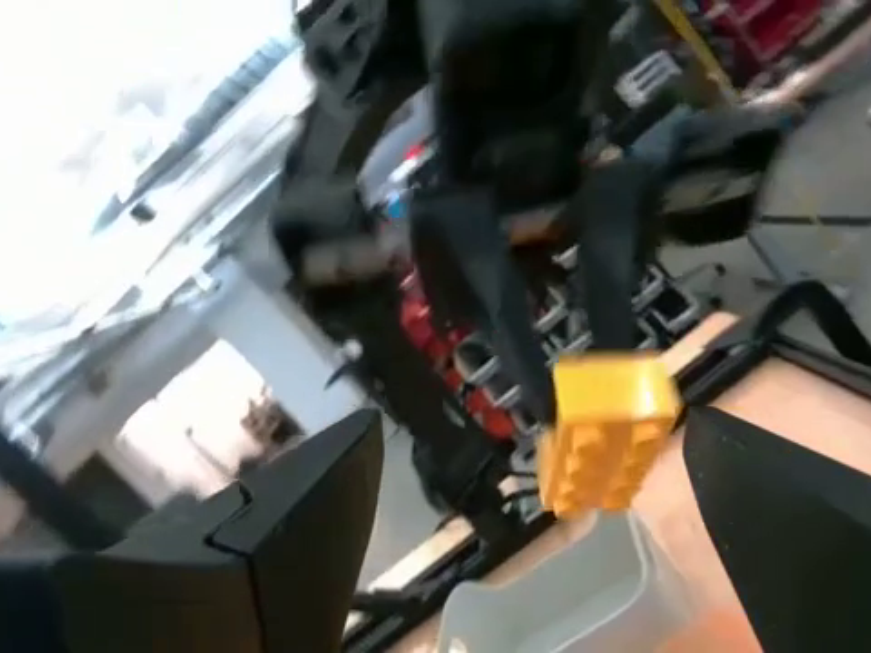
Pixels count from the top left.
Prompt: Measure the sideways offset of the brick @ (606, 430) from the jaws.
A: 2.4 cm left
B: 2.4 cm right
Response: B

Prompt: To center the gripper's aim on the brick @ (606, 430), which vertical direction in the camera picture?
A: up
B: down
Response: B

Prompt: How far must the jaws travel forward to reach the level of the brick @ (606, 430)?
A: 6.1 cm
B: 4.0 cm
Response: B

